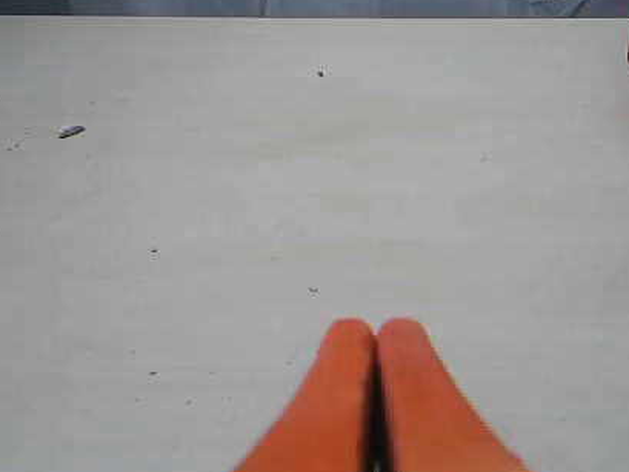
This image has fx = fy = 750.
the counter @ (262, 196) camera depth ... 454 millimetres
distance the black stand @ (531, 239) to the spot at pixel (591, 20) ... no black stand in this image
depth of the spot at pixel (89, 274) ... 405 millimetres
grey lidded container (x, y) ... not in this picture
